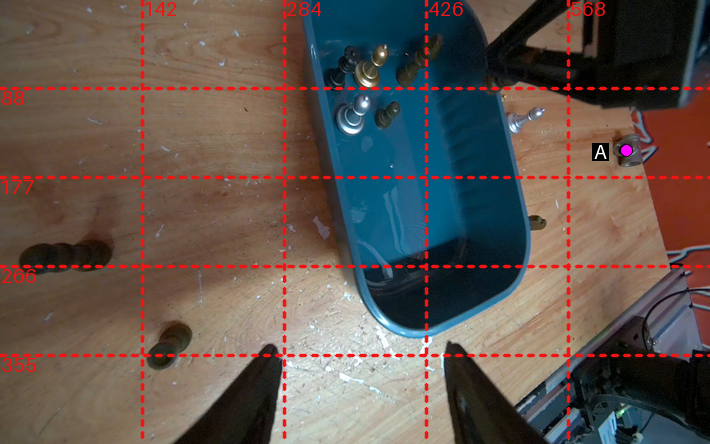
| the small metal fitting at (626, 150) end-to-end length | 51 mm |
